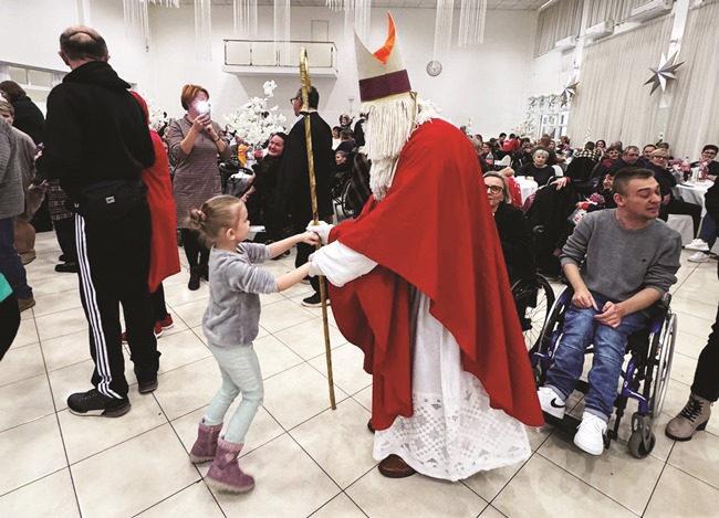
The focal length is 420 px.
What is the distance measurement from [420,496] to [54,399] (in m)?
1.86

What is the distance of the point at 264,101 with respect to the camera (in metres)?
6.03

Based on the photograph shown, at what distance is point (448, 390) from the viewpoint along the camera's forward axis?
1511 mm

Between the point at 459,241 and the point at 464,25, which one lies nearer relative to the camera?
the point at 459,241

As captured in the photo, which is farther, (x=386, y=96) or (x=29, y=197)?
(x=29, y=197)

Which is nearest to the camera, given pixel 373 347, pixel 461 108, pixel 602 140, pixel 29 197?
pixel 373 347

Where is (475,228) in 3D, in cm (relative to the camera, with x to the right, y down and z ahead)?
(39, -10, 142)

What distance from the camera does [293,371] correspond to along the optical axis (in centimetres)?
245

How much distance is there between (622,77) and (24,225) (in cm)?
1054

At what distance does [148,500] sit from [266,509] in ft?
1.44

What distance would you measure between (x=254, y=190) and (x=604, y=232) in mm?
3570

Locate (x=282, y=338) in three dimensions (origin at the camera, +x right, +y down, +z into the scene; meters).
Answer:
(-0.52, 0.54, 2.84)

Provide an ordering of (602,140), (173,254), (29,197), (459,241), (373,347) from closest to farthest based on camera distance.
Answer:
(459,241)
(373,347)
(173,254)
(29,197)
(602,140)

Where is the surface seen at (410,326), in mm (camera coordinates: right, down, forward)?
(190, 250, 1560)

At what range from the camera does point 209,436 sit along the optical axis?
1683 mm

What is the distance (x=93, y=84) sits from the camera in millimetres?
1709

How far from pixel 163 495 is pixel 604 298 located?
203cm

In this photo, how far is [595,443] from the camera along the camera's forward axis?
1645 millimetres

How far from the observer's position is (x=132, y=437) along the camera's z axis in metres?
1.88

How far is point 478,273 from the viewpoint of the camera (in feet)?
4.81

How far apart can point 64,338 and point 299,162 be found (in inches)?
79.8

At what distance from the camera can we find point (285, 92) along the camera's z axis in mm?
13180

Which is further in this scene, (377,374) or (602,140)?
(602,140)
